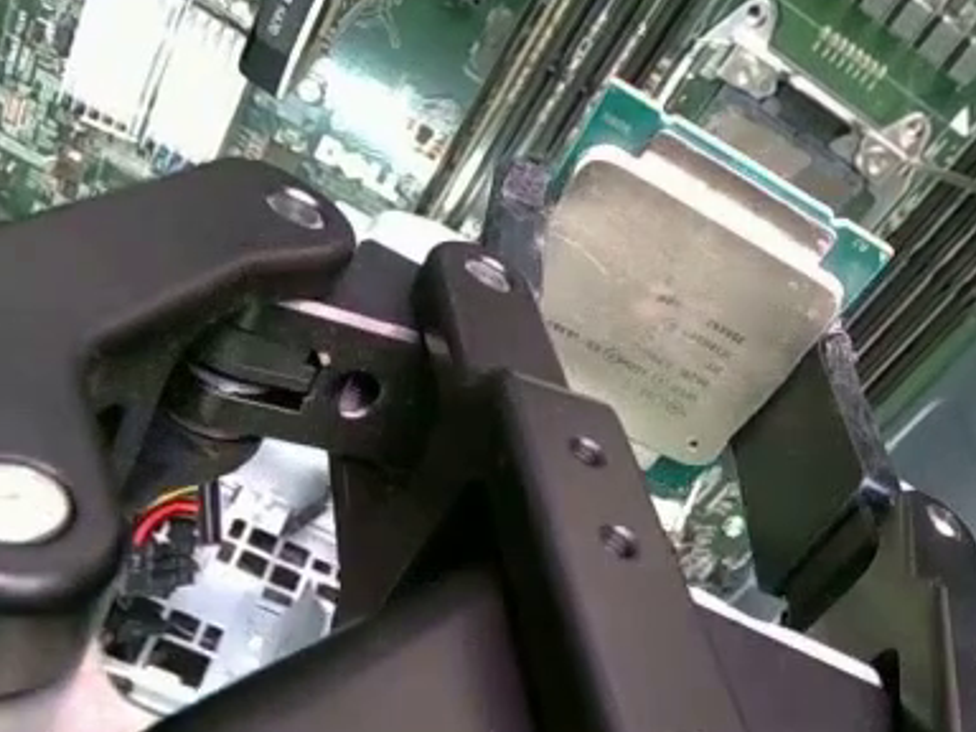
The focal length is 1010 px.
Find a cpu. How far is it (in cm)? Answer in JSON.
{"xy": [695, 298], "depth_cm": 14.4}
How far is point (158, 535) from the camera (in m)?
0.322
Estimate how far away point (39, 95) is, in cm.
28.4
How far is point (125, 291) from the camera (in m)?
0.081
